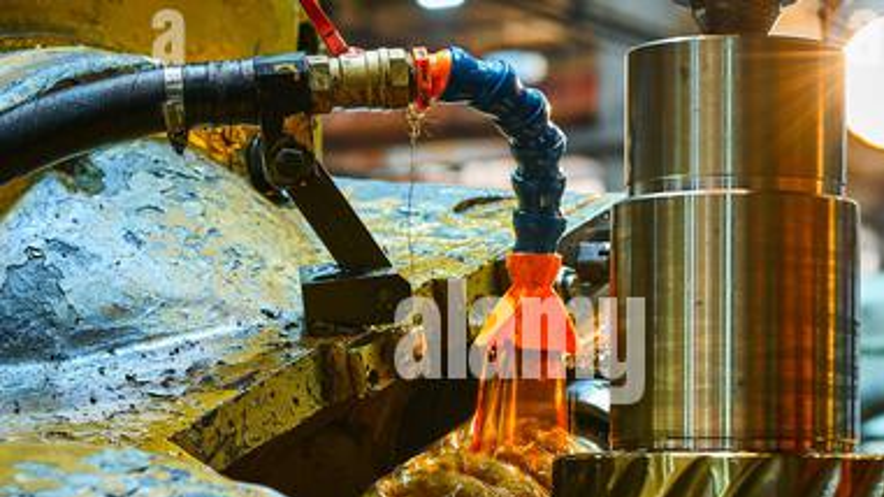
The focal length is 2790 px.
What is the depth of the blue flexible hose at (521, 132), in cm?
130.2
